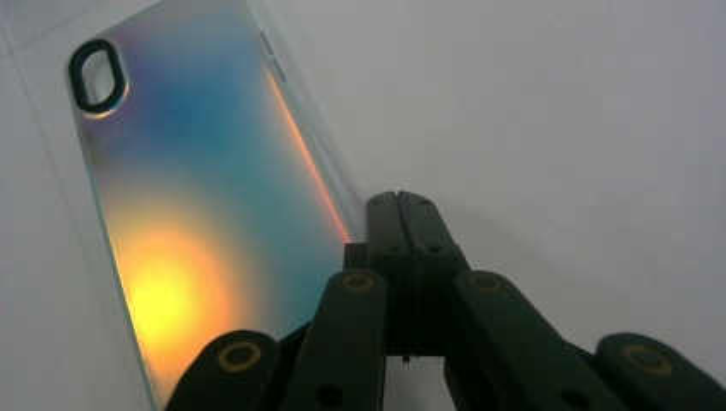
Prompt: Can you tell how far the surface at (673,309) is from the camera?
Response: 10 cm.

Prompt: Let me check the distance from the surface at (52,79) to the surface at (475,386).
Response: 19 cm.

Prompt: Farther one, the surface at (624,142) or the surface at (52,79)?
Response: The surface at (52,79).

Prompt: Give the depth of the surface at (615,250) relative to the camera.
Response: 11 cm.

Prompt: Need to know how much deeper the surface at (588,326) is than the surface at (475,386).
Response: 4 cm.

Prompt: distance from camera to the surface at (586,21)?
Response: 13 cm.

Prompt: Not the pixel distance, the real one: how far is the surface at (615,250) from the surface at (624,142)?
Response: 4 cm.

